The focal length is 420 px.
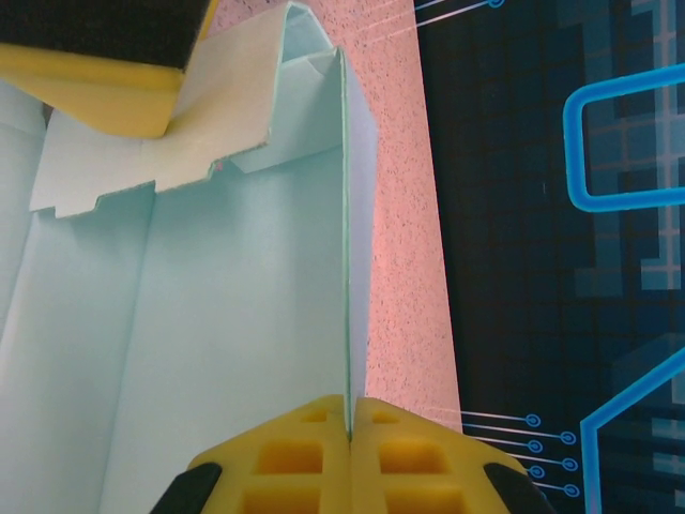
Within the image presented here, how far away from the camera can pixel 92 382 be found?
0.14m

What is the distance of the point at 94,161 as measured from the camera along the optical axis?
0.12 meters

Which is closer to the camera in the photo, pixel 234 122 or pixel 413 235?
pixel 234 122

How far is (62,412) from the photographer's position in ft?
0.44

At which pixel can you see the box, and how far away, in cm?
[247, 322], 13.6 cm

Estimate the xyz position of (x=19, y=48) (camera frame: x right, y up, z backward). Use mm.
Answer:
(-53, 35, -68)

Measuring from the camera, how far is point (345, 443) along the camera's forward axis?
0.07 meters

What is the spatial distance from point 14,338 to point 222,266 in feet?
0.21

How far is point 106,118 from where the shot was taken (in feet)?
0.30

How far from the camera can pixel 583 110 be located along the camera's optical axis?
43.9 centimetres

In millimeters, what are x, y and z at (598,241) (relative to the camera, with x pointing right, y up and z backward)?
(281, 22, -458)

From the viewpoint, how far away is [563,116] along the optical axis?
449 millimetres

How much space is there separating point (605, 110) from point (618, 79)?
0.099 feet

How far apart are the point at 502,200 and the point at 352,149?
0.45 meters

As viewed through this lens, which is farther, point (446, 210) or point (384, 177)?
point (446, 210)

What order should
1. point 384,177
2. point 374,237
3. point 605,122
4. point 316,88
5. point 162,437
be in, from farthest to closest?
point 605,122 → point 384,177 → point 374,237 → point 162,437 → point 316,88

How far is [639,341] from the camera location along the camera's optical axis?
0.46 m

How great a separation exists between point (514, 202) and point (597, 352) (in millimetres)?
199
